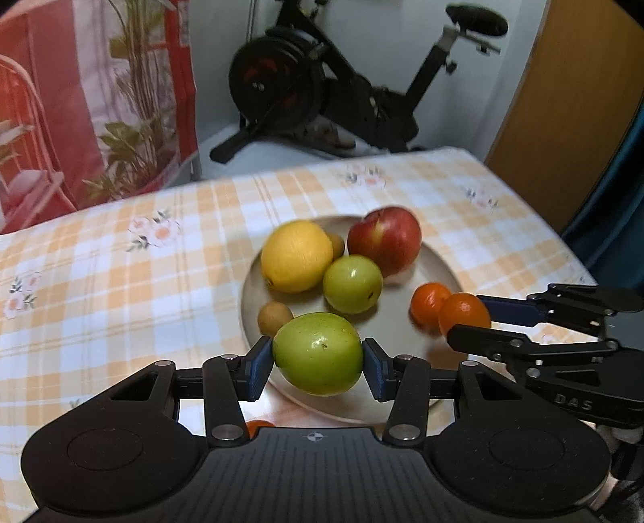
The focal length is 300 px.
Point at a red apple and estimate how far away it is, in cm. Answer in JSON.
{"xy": [384, 239], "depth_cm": 23.9}
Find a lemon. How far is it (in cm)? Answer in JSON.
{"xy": [296, 260], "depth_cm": 23.1}
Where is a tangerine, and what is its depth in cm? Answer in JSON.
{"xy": [429, 299], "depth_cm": 23.4}
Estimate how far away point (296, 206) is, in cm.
33.7
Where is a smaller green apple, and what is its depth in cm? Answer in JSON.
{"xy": [351, 283], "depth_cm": 22.3}
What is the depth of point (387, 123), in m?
1.015
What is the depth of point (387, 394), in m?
0.102
